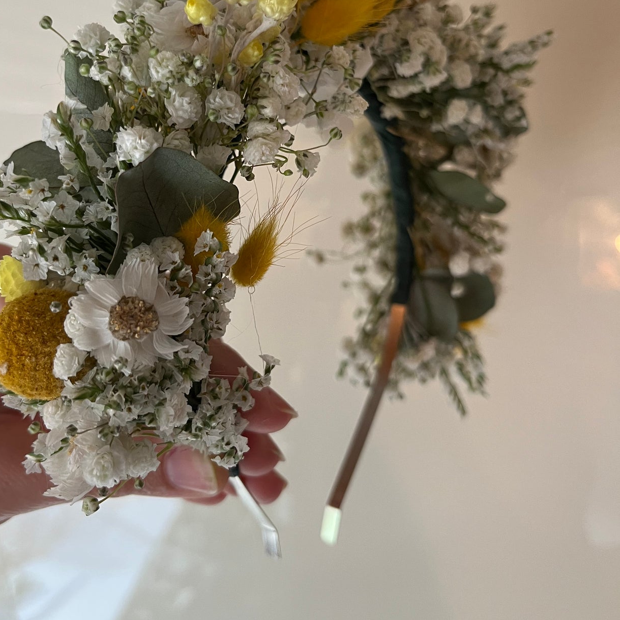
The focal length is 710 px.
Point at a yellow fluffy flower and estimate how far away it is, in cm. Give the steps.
Position in the image: (30, 343)
Opposite edges: (18, 395), (42, 289)
Size in the image = sqrt((42 - 18)^2 + (395 - 289)^2) = 109 px
Actual size: about 2.2 cm
Depth = focal length * actual size / size in the image = 710 * 2.2 / 109 = 14.3 cm
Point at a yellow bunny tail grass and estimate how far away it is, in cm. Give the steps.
Position in the image: (340, 16)
Opposite edges: (301, 30), (380, 3)
Size in the image = sqrt((380 - 301)^2 + (30 - 3)^2) = 83 px
Actual size: about 2.1 cm
Depth = focal length * actual size / size in the image = 710 * 2.1 / 83 = 18.0 cm
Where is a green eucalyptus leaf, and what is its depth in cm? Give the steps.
Position in the image: (167, 198)
Opposite edges: (117, 219), (218, 176)
Size in the image = sqrt((218 - 117)^2 + (219 - 176)^2) = 110 px
Actual size: about 2.3 cm
Depth = focal length * actual size / size in the image = 710 * 2.3 / 110 = 14.8 cm
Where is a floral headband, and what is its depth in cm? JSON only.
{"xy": [221, 121], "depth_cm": 15.4}
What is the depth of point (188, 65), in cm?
15.1
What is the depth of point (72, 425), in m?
0.146
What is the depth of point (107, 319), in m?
0.139
